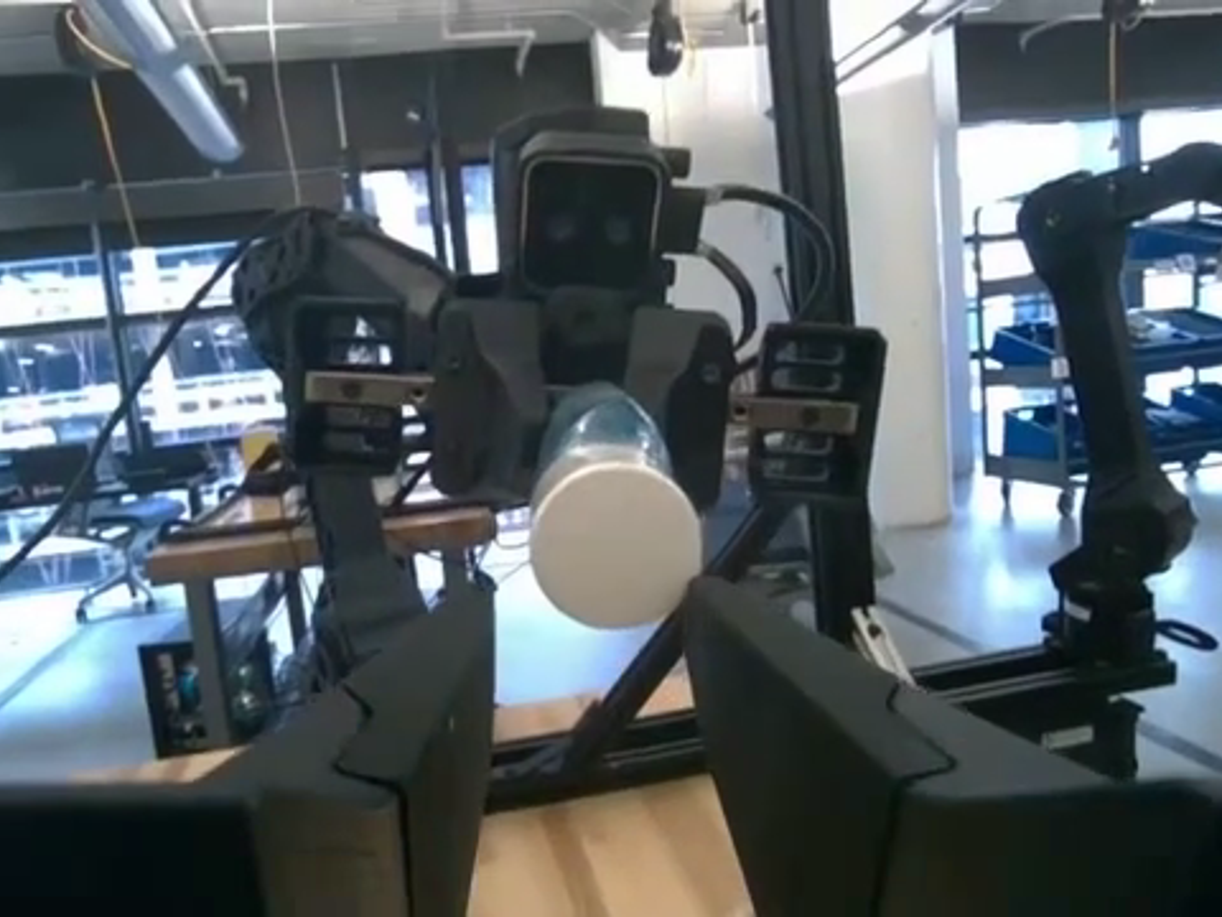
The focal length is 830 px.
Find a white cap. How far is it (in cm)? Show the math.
Pixel: (612, 513)
Edges: (530, 545), (701, 545)
Span in pixels = 701 − 530 = 171 px
Actual span ≈ 2.3 cm
Depth = focal length × actual span / span in pixels = 830 × 2.3 / 171 = 11.2 cm
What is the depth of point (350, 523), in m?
0.577
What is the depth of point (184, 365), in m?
4.194
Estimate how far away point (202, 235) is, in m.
4.273
